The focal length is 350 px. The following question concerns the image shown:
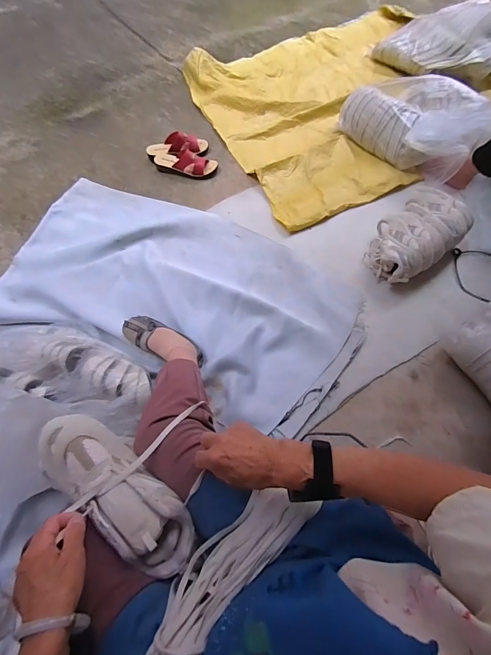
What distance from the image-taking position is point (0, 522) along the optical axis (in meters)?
0.754

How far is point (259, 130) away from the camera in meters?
1.384

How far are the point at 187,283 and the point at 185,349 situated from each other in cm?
25.6

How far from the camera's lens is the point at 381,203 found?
1.209 m

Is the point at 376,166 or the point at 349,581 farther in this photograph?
the point at 376,166

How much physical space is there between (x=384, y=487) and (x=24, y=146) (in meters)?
1.746

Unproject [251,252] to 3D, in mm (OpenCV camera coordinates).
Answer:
(19, -238, 1104)

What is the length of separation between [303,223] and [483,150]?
629 mm

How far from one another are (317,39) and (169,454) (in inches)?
79.98

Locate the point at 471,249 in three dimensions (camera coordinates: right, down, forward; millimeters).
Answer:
(747, -258, 1153)

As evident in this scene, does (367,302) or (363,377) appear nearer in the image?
(363,377)

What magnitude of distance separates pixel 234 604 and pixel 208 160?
127.6 cm

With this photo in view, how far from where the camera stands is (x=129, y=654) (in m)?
0.387

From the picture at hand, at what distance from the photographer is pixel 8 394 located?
2.018ft

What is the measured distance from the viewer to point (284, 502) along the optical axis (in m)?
0.458

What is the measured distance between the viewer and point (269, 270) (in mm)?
1078

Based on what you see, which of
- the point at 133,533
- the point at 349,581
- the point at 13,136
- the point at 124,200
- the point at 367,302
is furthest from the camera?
the point at 13,136

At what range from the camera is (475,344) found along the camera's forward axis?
88.4 cm

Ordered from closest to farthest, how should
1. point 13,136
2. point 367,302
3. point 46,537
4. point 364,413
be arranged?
point 46,537
point 364,413
point 367,302
point 13,136

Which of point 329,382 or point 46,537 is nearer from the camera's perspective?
point 46,537

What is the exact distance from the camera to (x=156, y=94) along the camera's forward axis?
5.005 feet

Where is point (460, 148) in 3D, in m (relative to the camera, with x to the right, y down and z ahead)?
(0.707, -0.589, 1.144)

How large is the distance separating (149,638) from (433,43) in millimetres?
2073
